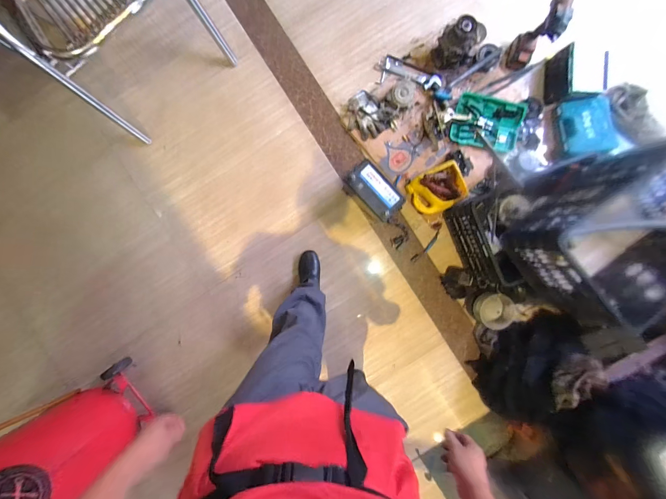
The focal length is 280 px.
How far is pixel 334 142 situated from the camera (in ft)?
4.263

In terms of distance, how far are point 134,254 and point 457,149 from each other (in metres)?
1.592

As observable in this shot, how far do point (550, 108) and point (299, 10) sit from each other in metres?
1.221

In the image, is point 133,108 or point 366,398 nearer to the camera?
point 366,398

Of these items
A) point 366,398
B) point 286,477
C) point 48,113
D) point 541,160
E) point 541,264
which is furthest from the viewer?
point 48,113

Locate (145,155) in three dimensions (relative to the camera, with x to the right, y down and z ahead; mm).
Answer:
(-885, -445, 1323)

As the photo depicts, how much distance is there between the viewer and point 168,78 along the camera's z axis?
136.1 cm

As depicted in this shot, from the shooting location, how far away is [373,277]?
1.352 meters

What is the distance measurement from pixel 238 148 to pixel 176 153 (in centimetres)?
29.5

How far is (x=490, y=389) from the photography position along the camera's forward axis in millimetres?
1402

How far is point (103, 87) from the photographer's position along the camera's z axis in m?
1.307

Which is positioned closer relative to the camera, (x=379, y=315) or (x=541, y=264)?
(x=541, y=264)

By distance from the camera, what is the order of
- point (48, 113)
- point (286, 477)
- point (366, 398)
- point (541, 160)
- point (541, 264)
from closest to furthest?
point (286, 477) → point (366, 398) → point (541, 264) → point (541, 160) → point (48, 113)

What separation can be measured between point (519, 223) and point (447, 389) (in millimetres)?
894

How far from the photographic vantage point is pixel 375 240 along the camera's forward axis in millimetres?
1325

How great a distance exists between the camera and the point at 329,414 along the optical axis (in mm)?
441

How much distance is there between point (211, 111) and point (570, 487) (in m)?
2.449

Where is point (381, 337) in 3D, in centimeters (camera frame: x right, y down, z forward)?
(23.6, 42.6, 135.1)

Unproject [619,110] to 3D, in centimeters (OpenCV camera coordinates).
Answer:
(120.6, -58.6, 117.8)

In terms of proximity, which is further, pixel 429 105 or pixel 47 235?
pixel 47 235

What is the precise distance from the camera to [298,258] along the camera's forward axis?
131.6 centimetres

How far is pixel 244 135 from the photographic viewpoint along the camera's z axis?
4.293 feet

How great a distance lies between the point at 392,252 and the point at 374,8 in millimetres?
1114
